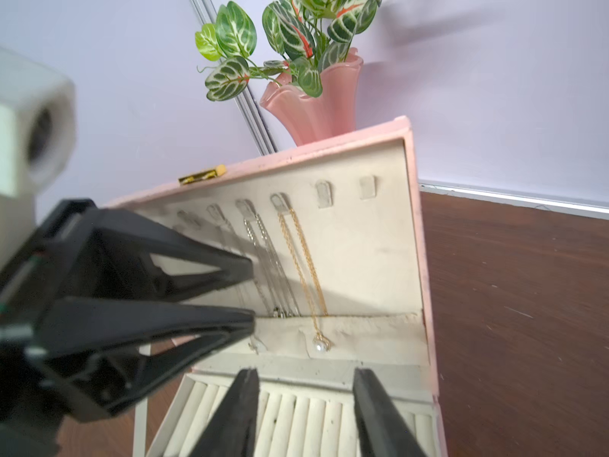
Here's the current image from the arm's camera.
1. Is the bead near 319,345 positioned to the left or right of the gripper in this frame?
Right
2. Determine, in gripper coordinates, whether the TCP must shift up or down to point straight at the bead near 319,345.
Down
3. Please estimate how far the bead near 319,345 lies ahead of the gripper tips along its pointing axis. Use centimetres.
8.2 cm
